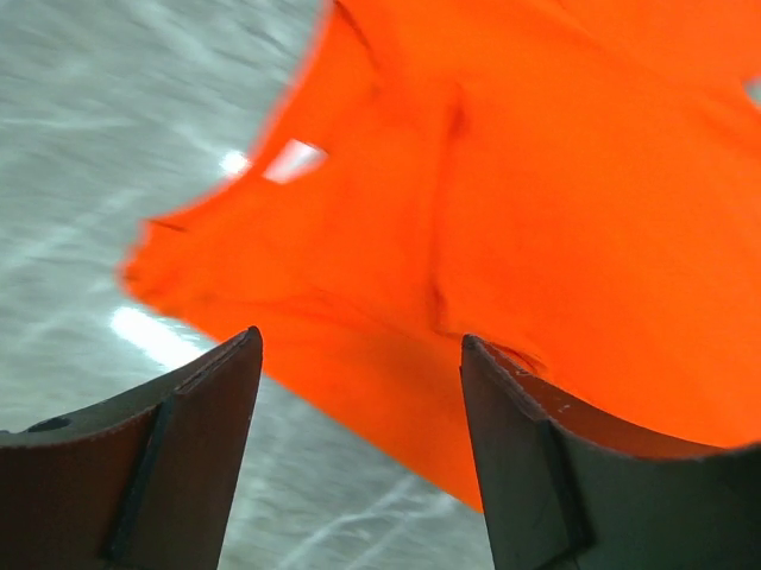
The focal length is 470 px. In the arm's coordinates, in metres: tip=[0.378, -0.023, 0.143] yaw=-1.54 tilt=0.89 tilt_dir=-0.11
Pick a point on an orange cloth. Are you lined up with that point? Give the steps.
Orange cloth: pixel (538, 183)
Where the gripper would land if lowered vertically: (334, 316)
Error right in the picture ~ 0.127 m
Error up in the picture ~ 0.082 m
Picture right, in the arm's axes = (cos(yaw), sin(yaw)) = (cos(-1.54), sin(-1.54)) = (0.031, -1.000)
Picture up, in the arm's axes = (-sin(yaw), cos(yaw)) = (1.000, 0.031)
Move = error right * picture right + error up * picture up = 0.127 * (0.031, -1.000) + 0.082 * (1.000, 0.031) = (0.086, -0.124) m
Goal = tip + move = (0.378, -0.023) + (0.086, -0.124) = (0.464, -0.147) m
Distance to move = sqrt(0.086**2 + (-0.124)**2) = 0.151 m
Lined up (within 0.02 m)? 0.151 >= 0.02, so no
